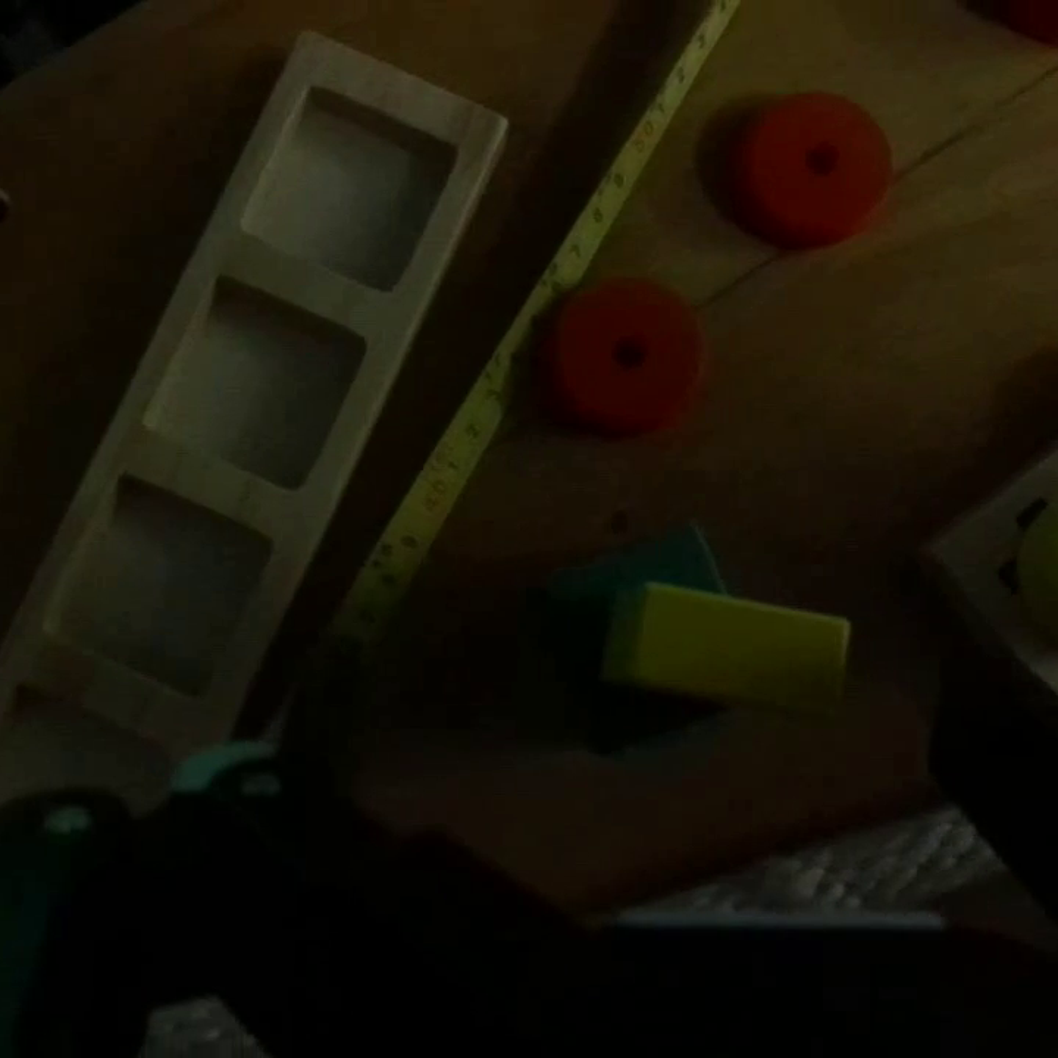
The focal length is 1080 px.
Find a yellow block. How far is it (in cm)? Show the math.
Position in the image: (698, 644)
Edges: (717, 702), (737, 599)
Apparent size = √((737 - 717)² + (702 - 599)²) = 105 px
True size ≈ 1.6 cm
Distance from the camera = focal length · true size / apparent size = 1080 · 1.6 / 105 = 16.5 cm
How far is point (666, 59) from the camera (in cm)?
27.1
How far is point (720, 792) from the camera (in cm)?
24.9
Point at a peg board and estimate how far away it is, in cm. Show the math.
Position in the image: (116, 685)
Edges: (96, 454), (311, 558)
Apparent size = √((311 - 96)² + (558 - 454)²) = 239 px
True size ≈ 5.4 cm
Distance from the camera = focal length · true size / apparent size = 1080 · 5.4 / 239 = 24.4 cm
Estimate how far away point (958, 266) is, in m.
0.266
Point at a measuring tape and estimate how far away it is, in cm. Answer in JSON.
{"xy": [404, 545], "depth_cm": 25.1}
